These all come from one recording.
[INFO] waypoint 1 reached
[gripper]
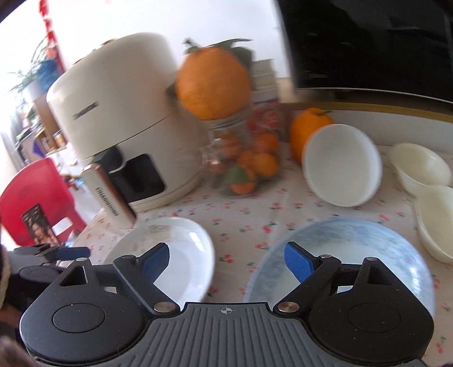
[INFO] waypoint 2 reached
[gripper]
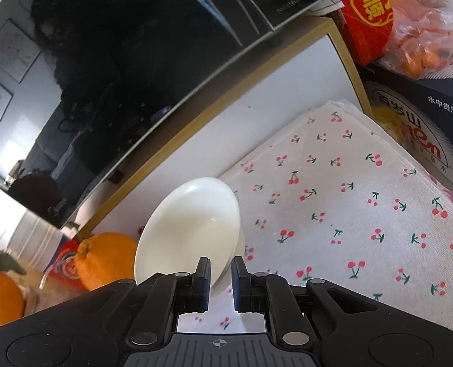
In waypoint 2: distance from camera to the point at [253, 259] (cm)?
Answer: 24.2 cm.
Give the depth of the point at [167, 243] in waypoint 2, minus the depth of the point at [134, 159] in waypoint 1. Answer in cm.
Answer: -10.2 cm.
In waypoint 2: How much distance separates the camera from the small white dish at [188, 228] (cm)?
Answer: 19.6 cm.
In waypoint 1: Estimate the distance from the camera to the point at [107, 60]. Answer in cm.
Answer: 21.1 cm.
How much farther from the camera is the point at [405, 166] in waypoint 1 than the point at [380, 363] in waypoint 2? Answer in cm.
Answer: 22.3 cm.
